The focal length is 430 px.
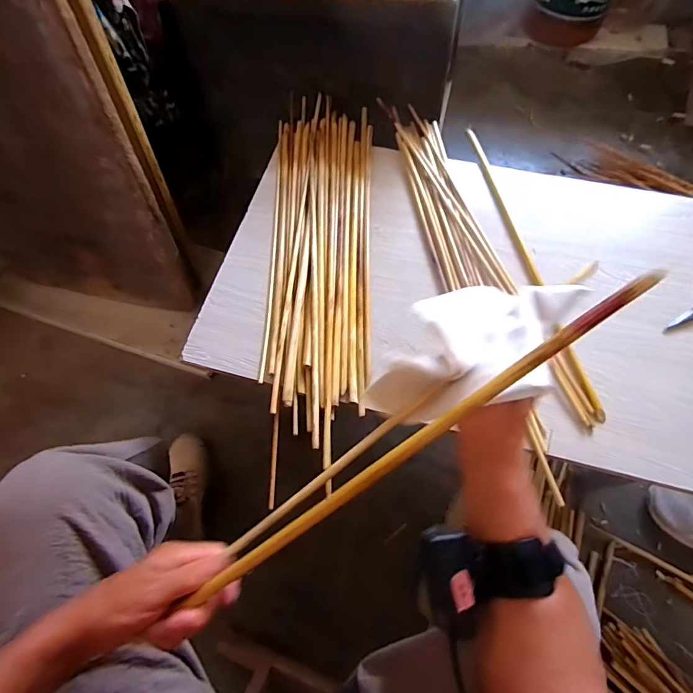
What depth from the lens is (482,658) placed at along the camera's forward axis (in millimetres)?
301

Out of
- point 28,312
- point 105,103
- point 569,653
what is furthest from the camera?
point 28,312

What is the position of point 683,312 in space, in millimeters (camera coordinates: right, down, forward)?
(443, -44, 570)

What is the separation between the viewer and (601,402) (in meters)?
0.541

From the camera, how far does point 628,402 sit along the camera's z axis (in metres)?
0.542

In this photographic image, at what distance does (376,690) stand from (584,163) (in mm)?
1133

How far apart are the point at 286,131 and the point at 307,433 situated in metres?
0.514

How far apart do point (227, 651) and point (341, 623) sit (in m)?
0.198

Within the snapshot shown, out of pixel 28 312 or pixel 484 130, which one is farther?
pixel 484 130

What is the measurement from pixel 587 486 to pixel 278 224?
0.695 meters

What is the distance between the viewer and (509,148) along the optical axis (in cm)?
109.9

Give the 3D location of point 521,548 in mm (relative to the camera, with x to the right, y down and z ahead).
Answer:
(122, 140, 302)

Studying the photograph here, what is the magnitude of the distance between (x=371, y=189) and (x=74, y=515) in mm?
572

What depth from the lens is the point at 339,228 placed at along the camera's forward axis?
65.3cm

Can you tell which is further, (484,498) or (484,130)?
(484,130)

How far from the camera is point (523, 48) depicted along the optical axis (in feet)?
3.946

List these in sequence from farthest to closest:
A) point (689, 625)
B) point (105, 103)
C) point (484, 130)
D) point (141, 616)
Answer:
point (484, 130), point (689, 625), point (105, 103), point (141, 616)

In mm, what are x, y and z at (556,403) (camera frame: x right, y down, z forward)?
(262, 72, 541)

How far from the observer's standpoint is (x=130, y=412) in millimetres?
883

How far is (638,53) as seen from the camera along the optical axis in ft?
3.811

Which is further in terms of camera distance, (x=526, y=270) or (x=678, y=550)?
(x=678, y=550)

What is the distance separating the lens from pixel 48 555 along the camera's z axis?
1.284ft

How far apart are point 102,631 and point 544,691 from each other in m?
0.308
